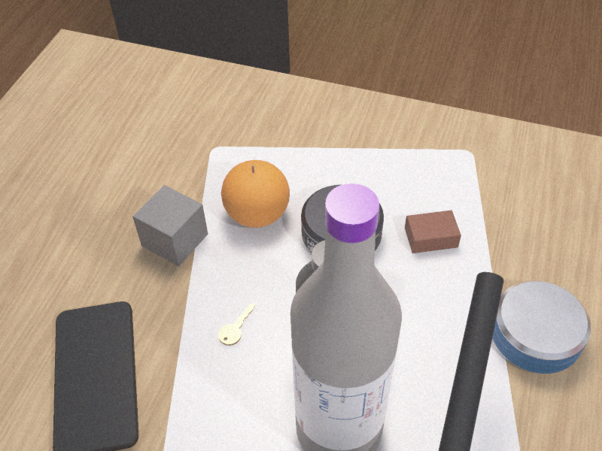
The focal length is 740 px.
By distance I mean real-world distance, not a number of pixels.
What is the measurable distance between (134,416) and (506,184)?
46.6cm

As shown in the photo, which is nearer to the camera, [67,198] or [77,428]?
[77,428]

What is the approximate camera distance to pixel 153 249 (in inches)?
29.96

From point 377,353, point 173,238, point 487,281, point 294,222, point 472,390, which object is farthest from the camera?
point 294,222

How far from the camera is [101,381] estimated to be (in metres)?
0.67

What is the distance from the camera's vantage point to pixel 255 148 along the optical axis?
0.86 metres

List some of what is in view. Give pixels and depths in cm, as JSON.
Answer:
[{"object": "key", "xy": [234, 329], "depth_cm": 70.5}, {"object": "block", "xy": [432, 231], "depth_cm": 75.2}, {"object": "can", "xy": [541, 327], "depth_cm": 66.5}, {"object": "bottle", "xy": [345, 332], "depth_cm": 46.6}]

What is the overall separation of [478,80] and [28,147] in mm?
1533

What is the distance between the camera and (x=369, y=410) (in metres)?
0.54

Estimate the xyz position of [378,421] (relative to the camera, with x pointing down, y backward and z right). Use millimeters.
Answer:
(154, -577, 60)

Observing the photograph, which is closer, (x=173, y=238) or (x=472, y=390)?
(x=472, y=390)

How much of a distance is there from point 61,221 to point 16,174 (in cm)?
9.6

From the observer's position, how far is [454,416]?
54.2cm

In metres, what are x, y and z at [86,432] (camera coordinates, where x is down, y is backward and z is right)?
(0.180, -0.637, -0.185)

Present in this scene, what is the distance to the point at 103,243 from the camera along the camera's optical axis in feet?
2.55

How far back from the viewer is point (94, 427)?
0.64 metres

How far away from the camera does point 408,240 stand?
769 mm

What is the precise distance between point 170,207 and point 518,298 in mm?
349
